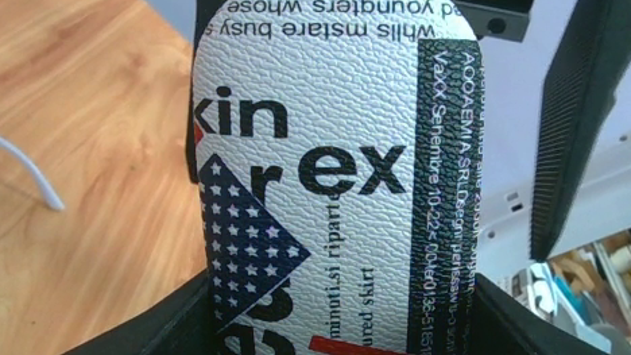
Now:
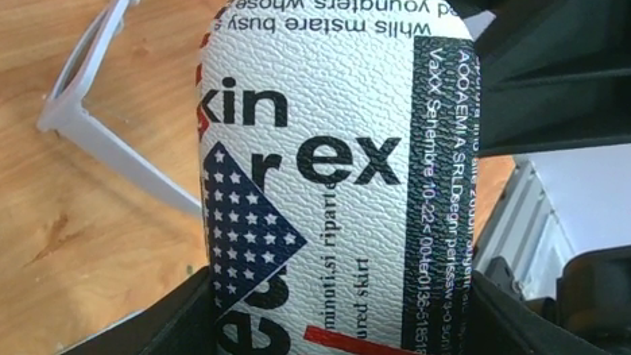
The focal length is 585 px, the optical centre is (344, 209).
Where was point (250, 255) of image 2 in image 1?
moved
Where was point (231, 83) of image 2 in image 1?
moved
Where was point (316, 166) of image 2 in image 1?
moved
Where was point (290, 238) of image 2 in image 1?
moved
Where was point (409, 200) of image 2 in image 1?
moved
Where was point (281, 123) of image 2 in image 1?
moved
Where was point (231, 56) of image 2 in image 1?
moved
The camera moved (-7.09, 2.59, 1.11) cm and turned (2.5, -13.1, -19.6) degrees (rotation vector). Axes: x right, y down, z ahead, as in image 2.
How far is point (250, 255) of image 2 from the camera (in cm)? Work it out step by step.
Match in image 1: it moved, so can't triangulate
Depth ≈ 12.4 cm
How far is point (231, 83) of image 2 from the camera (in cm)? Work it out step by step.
Match in image 1: it moved, so can't triangulate
Depth ≈ 11.9 cm
